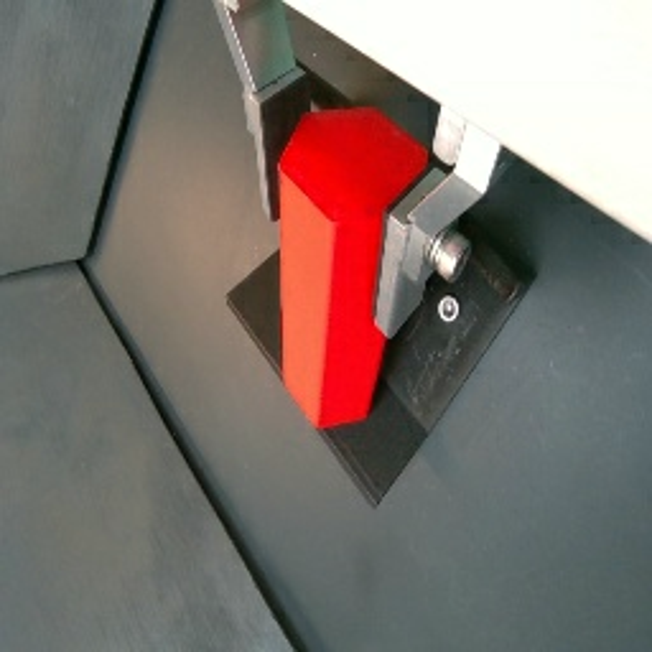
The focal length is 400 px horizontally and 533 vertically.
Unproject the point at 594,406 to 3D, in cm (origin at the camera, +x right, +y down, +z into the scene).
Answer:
(12.0, 2.6, 17.1)

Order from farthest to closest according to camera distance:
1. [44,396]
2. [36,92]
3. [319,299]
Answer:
[44,396] → [36,92] → [319,299]

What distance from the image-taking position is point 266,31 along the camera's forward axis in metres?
0.12

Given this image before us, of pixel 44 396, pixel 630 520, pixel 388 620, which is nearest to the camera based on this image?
pixel 630 520

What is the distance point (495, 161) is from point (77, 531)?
322 millimetres

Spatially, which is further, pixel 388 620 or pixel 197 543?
pixel 197 543

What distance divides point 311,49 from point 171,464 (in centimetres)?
23.8

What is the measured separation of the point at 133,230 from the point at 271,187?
22.9 centimetres

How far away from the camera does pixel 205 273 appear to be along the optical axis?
28.8 centimetres

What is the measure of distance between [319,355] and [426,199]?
6.6 centimetres

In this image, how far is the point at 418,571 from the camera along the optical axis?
22.0cm

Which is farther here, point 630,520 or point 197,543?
point 197,543

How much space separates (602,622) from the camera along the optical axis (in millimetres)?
176

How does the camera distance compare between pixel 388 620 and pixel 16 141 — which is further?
pixel 16 141

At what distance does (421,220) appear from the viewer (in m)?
0.10

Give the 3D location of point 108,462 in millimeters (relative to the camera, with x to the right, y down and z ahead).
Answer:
(-161, 78, 301)

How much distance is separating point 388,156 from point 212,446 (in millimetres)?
226

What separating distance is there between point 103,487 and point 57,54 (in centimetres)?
24.3

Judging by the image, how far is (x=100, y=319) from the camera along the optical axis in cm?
34.6

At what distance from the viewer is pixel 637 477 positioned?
0.542 feet

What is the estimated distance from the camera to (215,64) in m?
0.27

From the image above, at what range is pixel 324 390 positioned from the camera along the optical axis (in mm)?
166

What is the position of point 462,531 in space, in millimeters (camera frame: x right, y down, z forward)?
(75, 80, 206)
